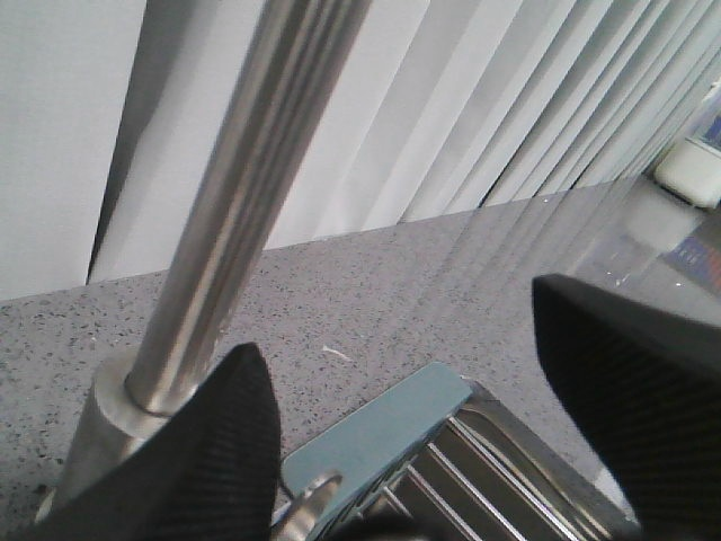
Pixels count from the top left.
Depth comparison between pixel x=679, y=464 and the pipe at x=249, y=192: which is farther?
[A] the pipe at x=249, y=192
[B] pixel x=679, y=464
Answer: A
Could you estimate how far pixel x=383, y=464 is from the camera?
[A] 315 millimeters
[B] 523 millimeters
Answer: A
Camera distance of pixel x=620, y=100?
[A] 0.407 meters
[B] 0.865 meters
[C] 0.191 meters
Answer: B
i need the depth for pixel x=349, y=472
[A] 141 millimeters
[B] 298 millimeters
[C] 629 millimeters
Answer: B
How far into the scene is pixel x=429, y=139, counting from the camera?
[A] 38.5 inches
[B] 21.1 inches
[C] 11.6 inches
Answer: B
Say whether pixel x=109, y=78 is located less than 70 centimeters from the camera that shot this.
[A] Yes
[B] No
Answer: A
